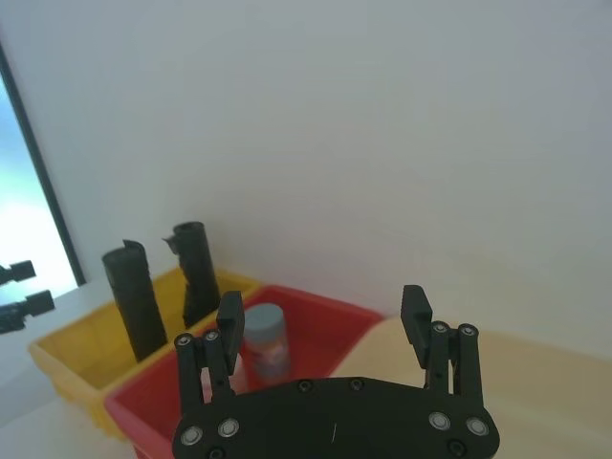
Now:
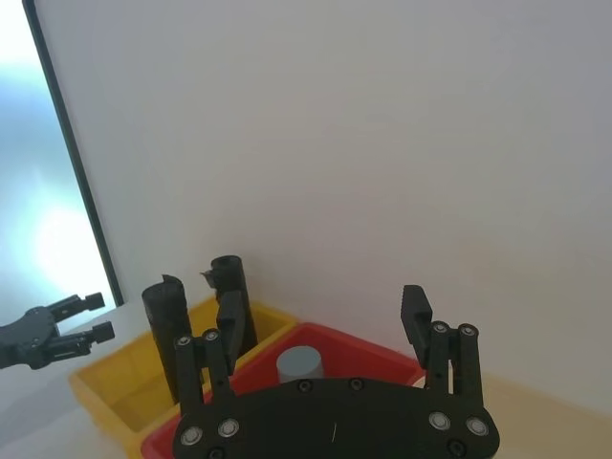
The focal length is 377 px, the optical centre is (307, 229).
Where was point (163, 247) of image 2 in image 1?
[124, 220]
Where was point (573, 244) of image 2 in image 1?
[511, 187]
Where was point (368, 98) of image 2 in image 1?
[322, 53]
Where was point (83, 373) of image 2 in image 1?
[44, 342]
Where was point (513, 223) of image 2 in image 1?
[458, 170]
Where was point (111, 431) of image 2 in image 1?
[73, 391]
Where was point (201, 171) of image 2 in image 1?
[160, 138]
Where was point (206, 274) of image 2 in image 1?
[168, 240]
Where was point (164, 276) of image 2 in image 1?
[125, 241]
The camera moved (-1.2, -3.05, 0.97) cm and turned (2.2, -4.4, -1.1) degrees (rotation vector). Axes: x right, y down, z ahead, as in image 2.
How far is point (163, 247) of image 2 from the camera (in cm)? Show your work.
Same point in image 1: (124, 220)
Lens distortion: small
Without the rotation = (124, 220) rotated by (-2.2, 4.4, 1.1) degrees = (159, 231)
Parallax in y = 231 - 247 = -16 px
Pixels from centre = 231 - 229 = 2 px
Depth = (focal length · move down - pixels from centre · move ahead) / parallax = (377 · (-3.05) - 2 · 0.97) / (-16) = (-1149.85 - 1.94) / (-16) = -1151.79 / (-16) = 72.0 cm
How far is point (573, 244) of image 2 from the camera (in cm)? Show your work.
Same point in image 1: (511, 187)
Lens distortion: small
Without the rotation = (511, 187) rotated by (-2.2, 4.4, 1.1) degrees = (550, 204)
Parallax in y = 204 - 244 = -40 px
Pixels from centre = 204 - 229 = -25 px
Depth = (focal length · move down - pixels from centre · move ahead) / parallax = (377 · (-3.05) - (-25) · 0.97) / (-40) = (-1149.85 - (-24.25)) / (-40) = -1125.6 / (-40) = 28.1 cm
